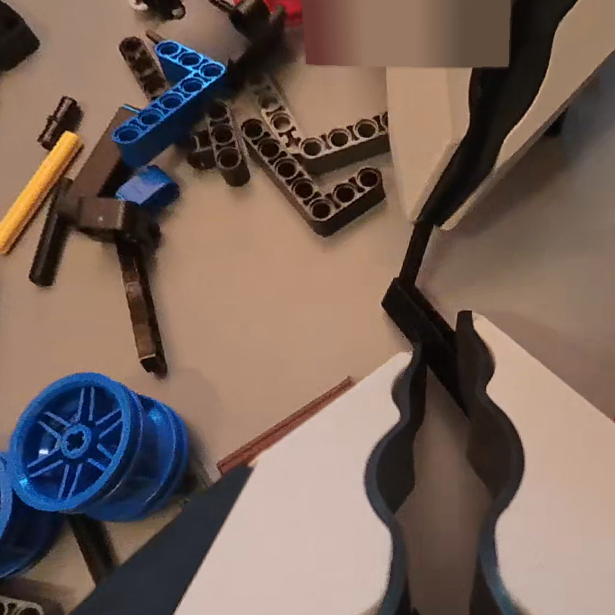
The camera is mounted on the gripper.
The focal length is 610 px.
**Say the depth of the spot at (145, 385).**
approximately 17.0cm

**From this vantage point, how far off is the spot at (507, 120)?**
approximately 13.6cm

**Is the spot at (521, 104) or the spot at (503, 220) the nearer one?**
the spot at (521, 104)

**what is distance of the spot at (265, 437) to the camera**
approximately 15.4cm

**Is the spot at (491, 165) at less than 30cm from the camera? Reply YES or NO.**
YES

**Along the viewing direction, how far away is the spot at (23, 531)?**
approximately 14.7cm

